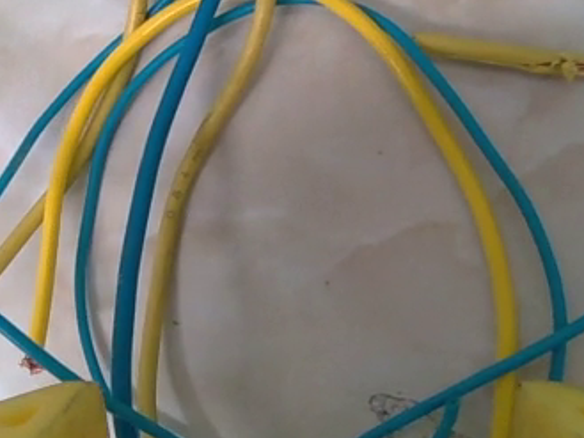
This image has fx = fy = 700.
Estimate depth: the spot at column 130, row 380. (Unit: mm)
119 mm
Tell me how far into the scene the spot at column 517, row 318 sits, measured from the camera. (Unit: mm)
103 mm
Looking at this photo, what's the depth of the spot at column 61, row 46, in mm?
129 mm
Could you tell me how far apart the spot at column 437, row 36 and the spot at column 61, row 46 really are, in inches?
2.7 in
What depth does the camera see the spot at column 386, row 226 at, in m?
0.109 m
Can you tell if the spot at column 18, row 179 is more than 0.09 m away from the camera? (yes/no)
Yes
